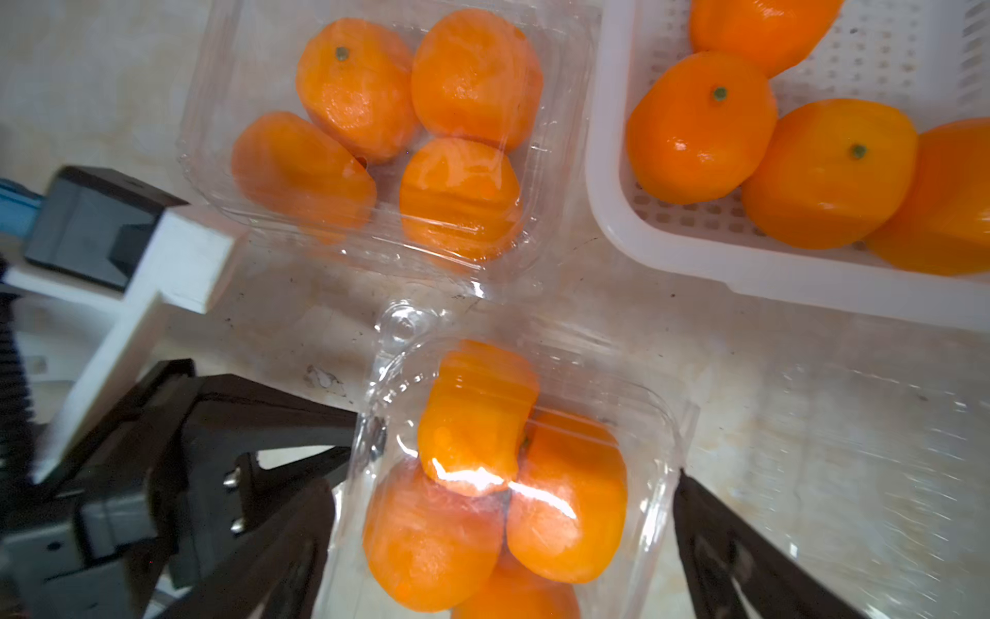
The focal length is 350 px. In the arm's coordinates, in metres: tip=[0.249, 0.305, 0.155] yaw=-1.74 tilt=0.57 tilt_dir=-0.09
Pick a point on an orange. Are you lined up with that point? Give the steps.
Orange: at (699, 130)
Spot straight below the gripper: (505, 448)
Error right in the picture: about 0.100 m
Error up in the picture: about 0.146 m
Picture right, in the arm's axes = (cos(yaw), sin(yaw)) = (cos(-1.74), sin(-1.74)) = (-0.168, -0.986)
Picture up, in the arm's axes = (-sin(yaw), cos(yaw)) = (0.986, -0.168)
Move = error right * picture right + error up * picture up = 0.100 * (-0.168, -0.986) + 0.146 * (0.986, -0.168) = (0.127, -0.123) m
Goal = tip + move = (0.249, 0.305) + (0.127, -0.123) = (0.376, 0.182) m
Length of the move = sqrt(0.127^2 + (-0.123)^2) = 0.177 m
Lined up (within 0.02 m)? 0.177 >= 0.02, so no
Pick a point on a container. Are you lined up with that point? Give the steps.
Container: at (259, 33)
Spot straight below the gripper: (505, 448)
Error right in the picture: about -0.194 m
Error up in the picture: about 0.261 m
Picture right, in the arm's axes = (cos(yaw), sin(yaw)) = (cos(-1.74), sin(-1.74)) = (-0.168, -0.986)
Picture up, in the arm's axes = (-sin(yaw), cos(yaw)) = (0.986, -0.168)
Move = error right * picture right + error up * picture up = -0.194 * (-0.168, -0.986) + 0.261 * (0.986, -0.168) = (0.290, 0.147) m
Goal = tip + move = (0.249, 0.305) + (0.290, 0.147) = (0.539, 0.452) m
Length of the move = sqrt(0.290^2 + 0.147^2) = 0.325 m
Lined up (within 0.02 m)? 0.325 >= 0.02, so no
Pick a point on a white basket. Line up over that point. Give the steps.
White basket: at (902, 52)
Spot straight below the gripper: (505, 448)
Error right in the picture: about 0.259 m
Error up in the picture: about 0.221 m
Picture right, in the arm's axes = (cos(yaw), sin(yaw)) = (cos(-1.74), sin(-1.74)) = (-0.168, -0.986)
Picture up, in the arm's axes = (-sin(yaw), cos(yaw)) = (0.986, -0.168)
Move = error right * picture right + error up * picture up = 0.259 * (-0.168, -0.986) + 0.221 * (0.986, -0.168) = (0.174, -0.293) m
Goal = tip + move = (0.249, 0.305) + (0.174, -0.293) = (0.423, 0.012) m
Length of the move = sqrt(0.174^2 + (-0.293)^2) = 0.341 m
Lined up to begin with (within 0.02 m)? 0.341 >= 0.02, so no
